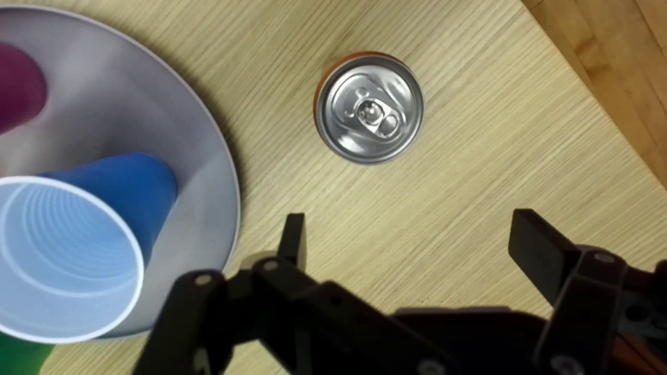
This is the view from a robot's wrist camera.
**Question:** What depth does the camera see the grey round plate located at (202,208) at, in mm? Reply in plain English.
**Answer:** The grey round plate located at (202,208) sits 312 millimeters from the camera.

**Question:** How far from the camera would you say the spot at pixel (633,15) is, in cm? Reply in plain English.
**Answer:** The camera sees the spot at pixel (633,15) at a depth of 98.4 centimeters.

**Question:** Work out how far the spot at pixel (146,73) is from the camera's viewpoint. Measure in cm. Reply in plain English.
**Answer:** The camera sees the spot at pixel (146,73) at a depth of 27.6 centimeters.

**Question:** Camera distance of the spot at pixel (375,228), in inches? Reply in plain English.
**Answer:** Looking through the camera, the spot at pixel (375,228) is about 12.9 inches away.

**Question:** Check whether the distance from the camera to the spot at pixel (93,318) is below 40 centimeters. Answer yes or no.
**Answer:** yes

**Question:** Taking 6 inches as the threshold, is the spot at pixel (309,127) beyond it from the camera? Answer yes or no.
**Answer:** yes

